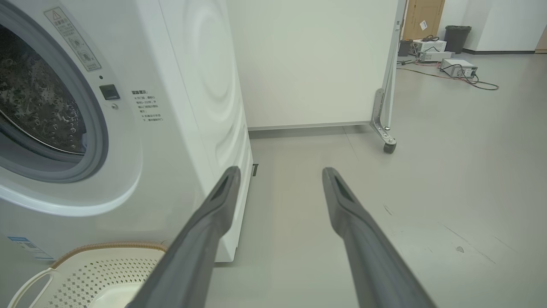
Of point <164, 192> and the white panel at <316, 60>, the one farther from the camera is the white panel at <316, 60>.
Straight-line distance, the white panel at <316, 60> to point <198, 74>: 0.608 m.
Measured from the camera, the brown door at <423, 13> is 2.346 m away.
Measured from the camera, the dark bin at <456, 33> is 2.343 m away.
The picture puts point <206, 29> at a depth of 0.417 m.
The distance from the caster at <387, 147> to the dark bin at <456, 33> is 2.605 m.
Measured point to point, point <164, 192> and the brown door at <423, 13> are 3.249 m apart.
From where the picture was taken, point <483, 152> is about 0.840 m away.
